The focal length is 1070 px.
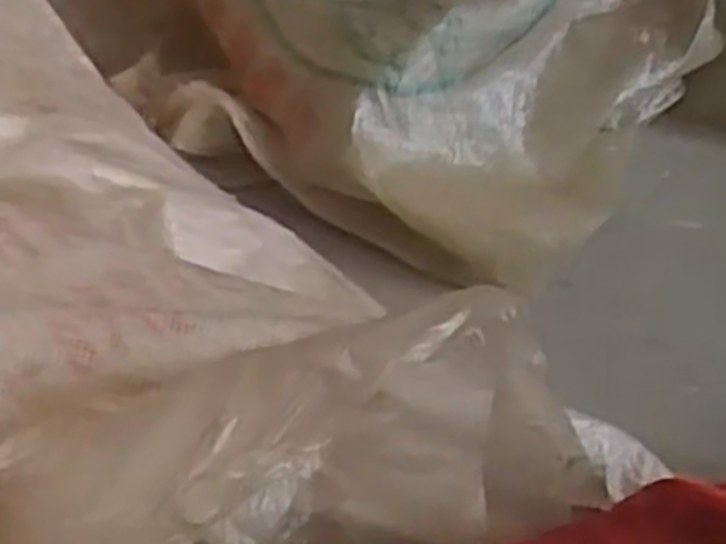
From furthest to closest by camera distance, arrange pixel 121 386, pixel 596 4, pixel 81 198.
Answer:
pixel 596 4 → pixel 81 198 → pixel 121 386

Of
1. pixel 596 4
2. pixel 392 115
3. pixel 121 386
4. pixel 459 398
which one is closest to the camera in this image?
pixel 121 386

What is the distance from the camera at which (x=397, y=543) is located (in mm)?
572

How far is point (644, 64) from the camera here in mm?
873

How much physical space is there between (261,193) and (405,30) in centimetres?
19.2

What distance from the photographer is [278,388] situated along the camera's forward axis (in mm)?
409

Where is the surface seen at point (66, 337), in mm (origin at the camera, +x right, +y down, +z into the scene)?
(-144, 32, 508)

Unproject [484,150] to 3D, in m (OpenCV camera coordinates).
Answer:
(0.097, -0.097, 0.873)

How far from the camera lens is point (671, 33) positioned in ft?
2.87

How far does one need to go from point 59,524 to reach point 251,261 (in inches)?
13.88

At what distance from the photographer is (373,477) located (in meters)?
0.58

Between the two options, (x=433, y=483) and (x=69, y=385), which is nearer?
(x=69, y=385)

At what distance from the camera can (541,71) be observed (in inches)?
35.31

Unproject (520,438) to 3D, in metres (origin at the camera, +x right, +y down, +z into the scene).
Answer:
(0.075, 0.079, 0.509)

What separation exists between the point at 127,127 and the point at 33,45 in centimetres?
12.0

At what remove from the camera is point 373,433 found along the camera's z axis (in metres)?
0.58

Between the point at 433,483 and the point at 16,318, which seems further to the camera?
the point at 433,483

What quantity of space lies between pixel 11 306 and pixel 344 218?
38.6 cm

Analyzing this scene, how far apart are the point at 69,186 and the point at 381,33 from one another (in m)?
0.28

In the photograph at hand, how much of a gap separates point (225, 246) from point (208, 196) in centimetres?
4.9

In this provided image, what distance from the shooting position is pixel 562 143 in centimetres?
89.3

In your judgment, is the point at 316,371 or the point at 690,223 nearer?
the point at 316,371

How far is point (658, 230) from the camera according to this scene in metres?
0.89
